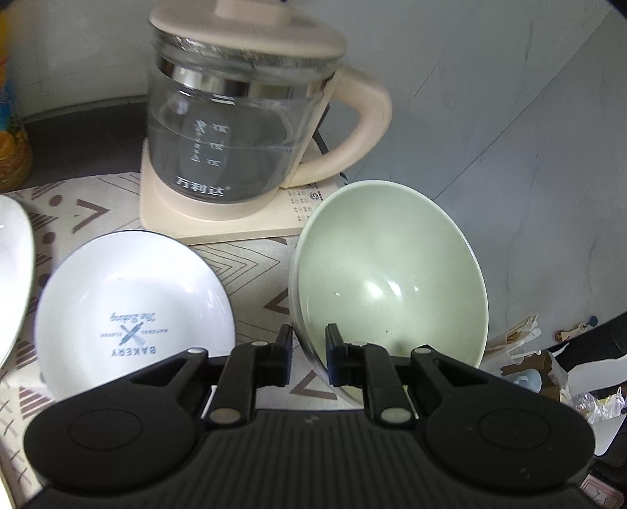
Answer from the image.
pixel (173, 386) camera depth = 6.8 centimetres
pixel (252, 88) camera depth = 15.0 centimetres
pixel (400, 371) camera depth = 9.3 centimetres
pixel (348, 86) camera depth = 19.4 centimetres
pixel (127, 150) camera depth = 27.1 centimetres
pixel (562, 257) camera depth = 52.4 centimetres
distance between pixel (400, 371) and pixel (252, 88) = 16.5 centimetres
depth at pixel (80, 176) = 23.7 centimetres
